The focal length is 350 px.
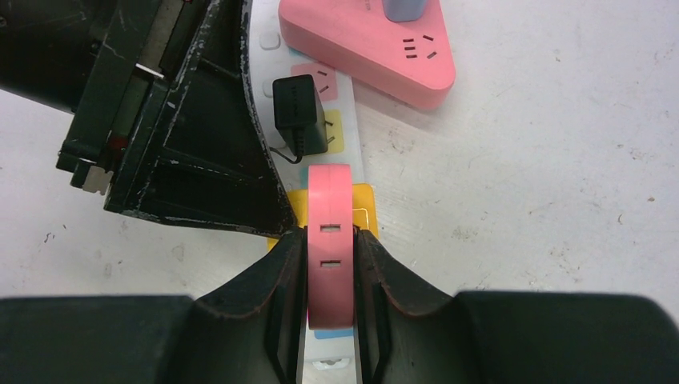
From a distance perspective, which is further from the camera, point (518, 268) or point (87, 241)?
point (87, 241)

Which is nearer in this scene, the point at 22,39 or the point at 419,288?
the point at 419,288

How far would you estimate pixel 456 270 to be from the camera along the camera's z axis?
0.260 m

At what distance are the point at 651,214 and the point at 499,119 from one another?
132 millimetres

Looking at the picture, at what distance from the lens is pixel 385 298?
74 millimetres

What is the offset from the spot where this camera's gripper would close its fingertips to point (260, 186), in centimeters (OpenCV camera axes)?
(-3.3, -2.1, 1.3)

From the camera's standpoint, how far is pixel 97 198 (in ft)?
0.949

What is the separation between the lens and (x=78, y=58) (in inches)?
4.51

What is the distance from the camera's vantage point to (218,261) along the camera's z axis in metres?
0.272

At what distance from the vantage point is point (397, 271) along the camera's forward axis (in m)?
0.094

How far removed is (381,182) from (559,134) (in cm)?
14.9

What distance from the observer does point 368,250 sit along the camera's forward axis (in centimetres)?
11.2

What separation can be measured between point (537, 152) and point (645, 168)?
3.22 inches

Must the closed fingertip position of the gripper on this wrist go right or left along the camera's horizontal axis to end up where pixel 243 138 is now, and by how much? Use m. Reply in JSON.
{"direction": "left", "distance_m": 0.037}

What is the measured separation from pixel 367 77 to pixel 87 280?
0.898ft

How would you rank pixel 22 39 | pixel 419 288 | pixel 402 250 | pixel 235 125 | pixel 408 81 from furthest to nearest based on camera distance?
pixel 402 250
pixel 408 81
pixel 235 125
pixel 22 39
pixel 419 288

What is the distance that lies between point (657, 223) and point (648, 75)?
0.123 metres

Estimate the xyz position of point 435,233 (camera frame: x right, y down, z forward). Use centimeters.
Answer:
(7.6, 3.2, 26.7)

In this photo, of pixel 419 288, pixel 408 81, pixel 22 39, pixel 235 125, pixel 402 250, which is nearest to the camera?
pixel 419 288

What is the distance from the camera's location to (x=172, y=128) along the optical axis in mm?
132

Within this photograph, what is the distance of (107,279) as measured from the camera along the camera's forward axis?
0.274m

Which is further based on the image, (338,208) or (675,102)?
(675,102)

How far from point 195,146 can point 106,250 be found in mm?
202

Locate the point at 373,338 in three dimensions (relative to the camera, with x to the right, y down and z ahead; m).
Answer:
(0.009, 0.036, 0.085)

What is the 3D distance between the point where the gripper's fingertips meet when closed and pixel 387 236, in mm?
127

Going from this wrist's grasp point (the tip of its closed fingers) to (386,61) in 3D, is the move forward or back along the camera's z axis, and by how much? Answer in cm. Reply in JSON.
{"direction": "forward", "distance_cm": 9.0}

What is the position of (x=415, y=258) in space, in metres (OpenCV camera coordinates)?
(0.059, 0.050, 0.264)
